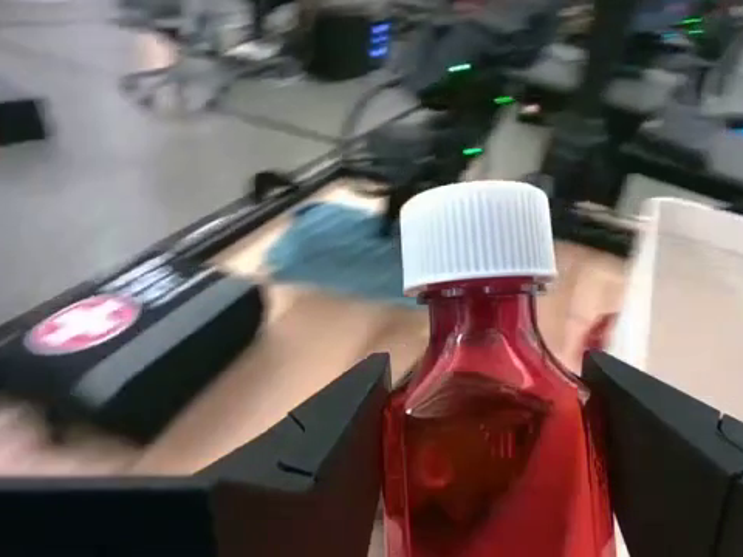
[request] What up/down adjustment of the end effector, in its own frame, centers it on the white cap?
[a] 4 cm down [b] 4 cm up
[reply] [b] 4 cm up
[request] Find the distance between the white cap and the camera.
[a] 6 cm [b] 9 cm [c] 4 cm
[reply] [b] 9 cm
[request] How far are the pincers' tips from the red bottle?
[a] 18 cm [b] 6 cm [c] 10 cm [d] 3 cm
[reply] [d] 3 cm
